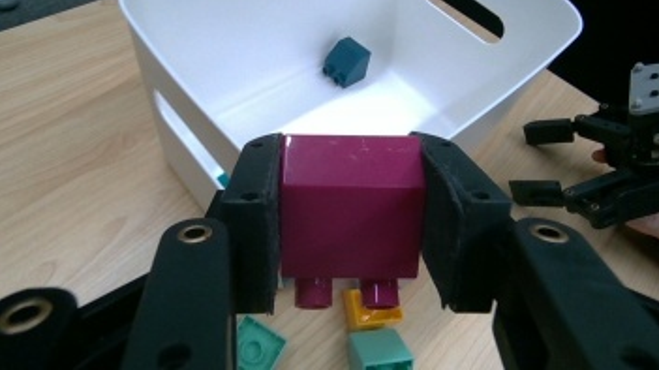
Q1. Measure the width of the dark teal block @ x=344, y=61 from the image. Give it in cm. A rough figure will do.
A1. The dark teal block @ x=344, y=61 measures 4 centimeters across.

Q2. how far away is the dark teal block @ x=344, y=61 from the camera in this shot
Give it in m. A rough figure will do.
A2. The dark teal block @ x=344, y=61 lies at roughly 0.39 meters from the camera.

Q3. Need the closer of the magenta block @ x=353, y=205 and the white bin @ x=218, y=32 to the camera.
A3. Of the magenta block @ x=353, y=205 and the white bin @ x=218, y=32, the camera is closer to the magenta block.

